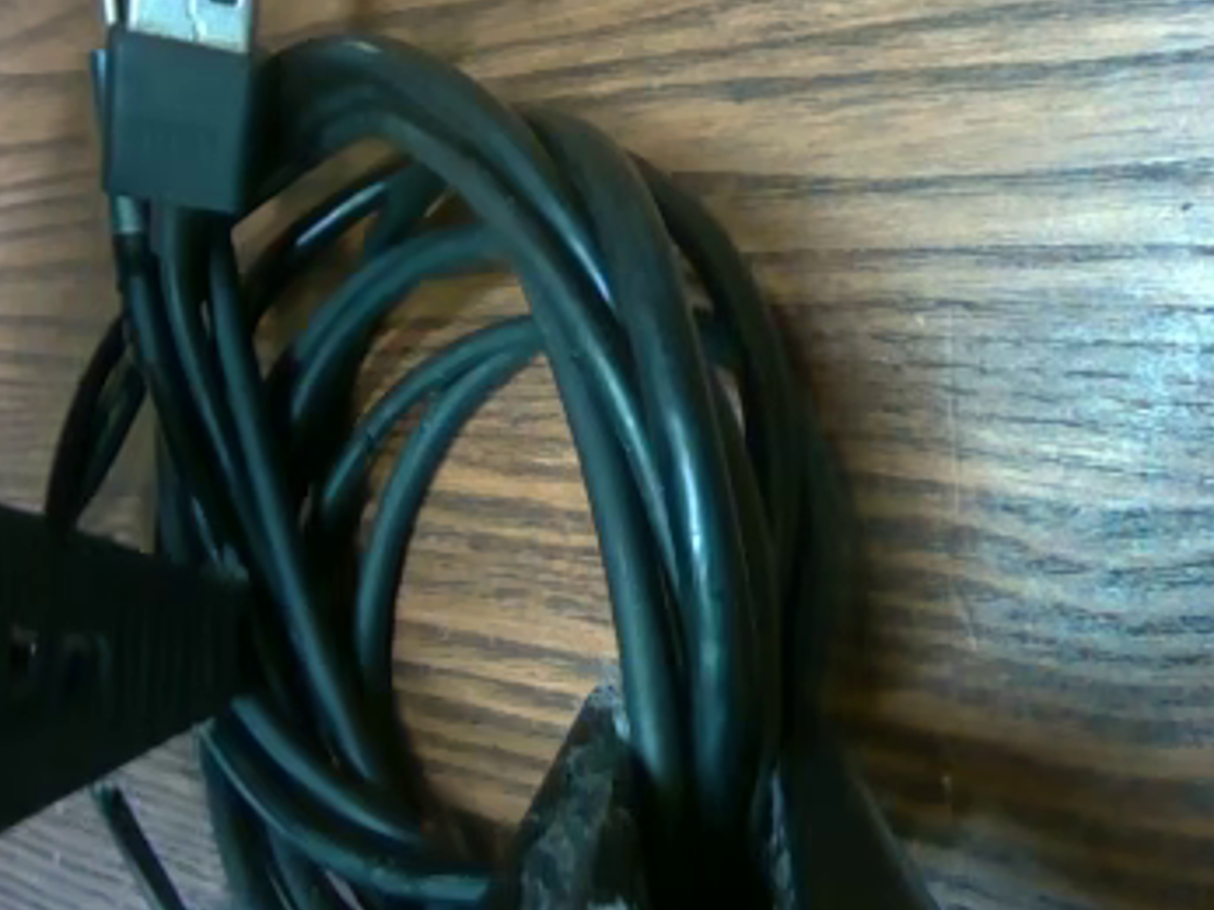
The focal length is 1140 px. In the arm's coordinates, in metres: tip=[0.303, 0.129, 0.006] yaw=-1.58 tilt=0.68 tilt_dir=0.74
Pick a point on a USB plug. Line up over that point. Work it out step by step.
USB plug: at (176, 75)
Where the gripper would land: (742, 755)
Error right in the image ≈ -0.064 m
Error up in the image ≈ 0.063 m
Image right, in the arm's axes = (cos(yaw), sin(yaw)) = (cos(-1.58), sin(-1.58)) = (-0.009, -1.000)
Image up, in the arm's axes = (-sin(yaw), cos(yaw)) = (1.000, -0.009)
Move = error right · image right + error up · image up = -0.064 · (-0.009, -1.000) + 0.063 · (1.000, -0.009) = (0.064, 0.063) m
Goal = tip + move = (0.303, 0.129) + (0.064, 0.063) = (0.367, 0.192) m
Distance to move = √(0.064² + 0.063²) = 0.090 m
Lined up before the move (within 0.02 m)? 0.090 ≥ 0.02, so no
